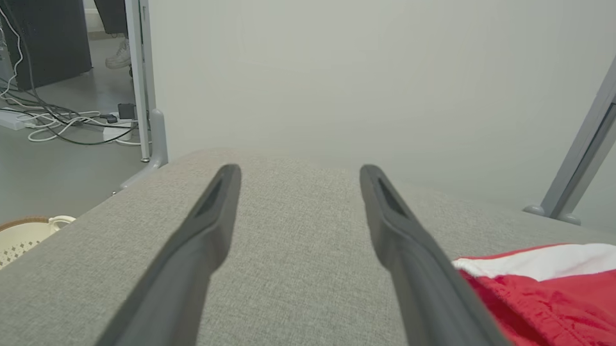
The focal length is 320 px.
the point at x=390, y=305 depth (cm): 25
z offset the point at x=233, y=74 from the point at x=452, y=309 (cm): 70
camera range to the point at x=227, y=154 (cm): 47
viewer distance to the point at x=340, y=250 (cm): 29
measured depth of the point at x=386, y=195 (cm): 9
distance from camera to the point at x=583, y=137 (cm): 58
